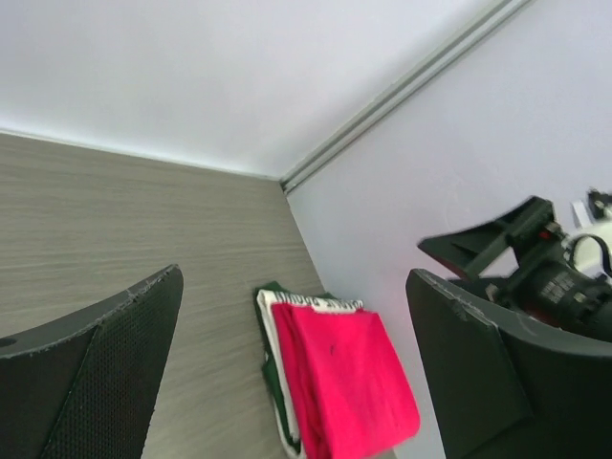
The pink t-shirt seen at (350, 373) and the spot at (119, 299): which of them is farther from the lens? The pink t-shirt seen at (350, 373)
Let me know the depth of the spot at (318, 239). Approximately 75.9 cm
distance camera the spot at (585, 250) Approximately 34.5 cm
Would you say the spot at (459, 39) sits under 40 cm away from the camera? No
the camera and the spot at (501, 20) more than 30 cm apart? Yes
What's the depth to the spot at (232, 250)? Approximately 55.3 cm
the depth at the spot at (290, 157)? Approximately 72.5 cm
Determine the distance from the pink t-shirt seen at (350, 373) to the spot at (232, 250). Approximately 24.0 cm
